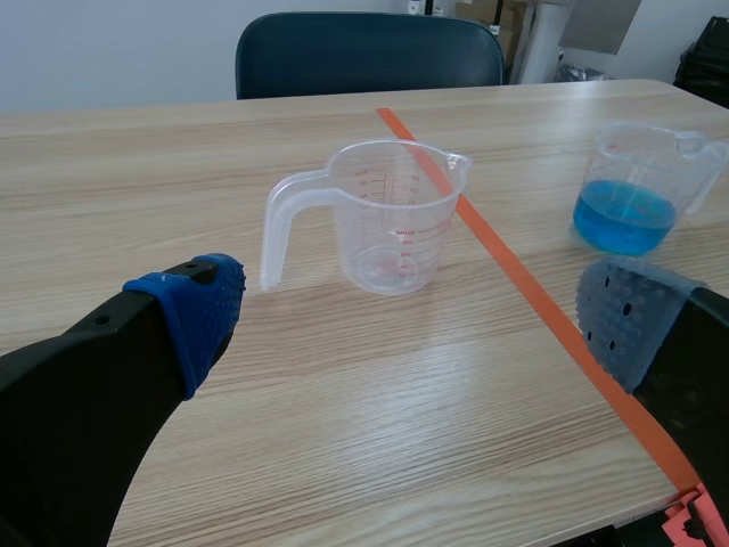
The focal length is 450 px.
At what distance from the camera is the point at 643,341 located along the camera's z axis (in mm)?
90

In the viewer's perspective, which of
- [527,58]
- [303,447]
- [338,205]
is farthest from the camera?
[527,58]

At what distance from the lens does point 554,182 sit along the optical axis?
0.476 m

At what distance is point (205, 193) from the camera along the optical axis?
1.399 ft

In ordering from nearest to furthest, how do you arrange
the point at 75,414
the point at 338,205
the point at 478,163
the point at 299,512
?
1. the point at 75,414
2. the point at 299,512
3. the point at 338,205
4. the point at 478,163

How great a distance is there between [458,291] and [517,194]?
170mm

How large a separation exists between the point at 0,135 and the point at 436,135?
0.497 m

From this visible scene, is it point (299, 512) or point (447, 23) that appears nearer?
point (299, 512)

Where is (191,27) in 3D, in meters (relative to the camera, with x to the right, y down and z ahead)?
(-0.398, -0.572, 0.999)

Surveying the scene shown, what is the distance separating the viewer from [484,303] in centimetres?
33.1

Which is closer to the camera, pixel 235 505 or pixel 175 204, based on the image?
pixel 235 505

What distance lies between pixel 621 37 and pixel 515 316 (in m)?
2.574

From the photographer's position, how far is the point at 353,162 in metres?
0.322

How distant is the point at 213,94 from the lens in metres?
1.125

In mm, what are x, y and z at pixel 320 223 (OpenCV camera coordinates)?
(-42, -51, 398)

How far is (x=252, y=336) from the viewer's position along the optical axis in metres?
0.297

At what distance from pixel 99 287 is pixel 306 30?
541 millimetres

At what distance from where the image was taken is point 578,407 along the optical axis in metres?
0.267

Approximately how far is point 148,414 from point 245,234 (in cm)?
31.1

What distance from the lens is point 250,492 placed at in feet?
0.726

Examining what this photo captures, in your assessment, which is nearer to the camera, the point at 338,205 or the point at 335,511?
the point at 335,511

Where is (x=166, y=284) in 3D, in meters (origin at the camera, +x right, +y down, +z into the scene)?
(-0.039, 0.001, 0.087)

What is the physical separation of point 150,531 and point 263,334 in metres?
0.128
